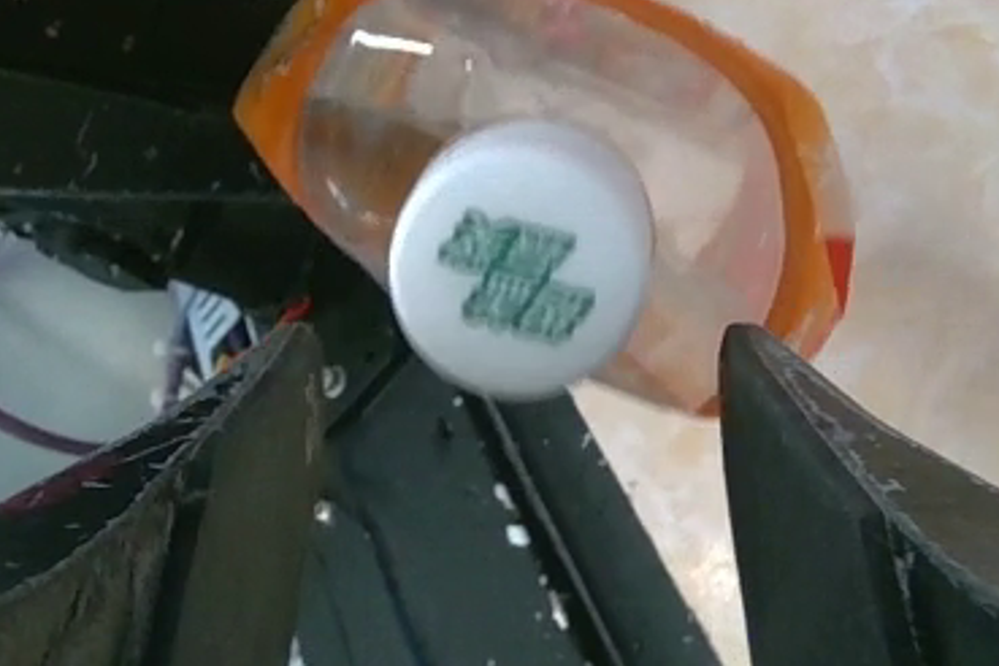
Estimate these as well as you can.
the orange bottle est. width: 4.0 inches
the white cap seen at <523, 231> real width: 1.3 inches
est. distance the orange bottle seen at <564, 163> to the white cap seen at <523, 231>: 0.4 inches
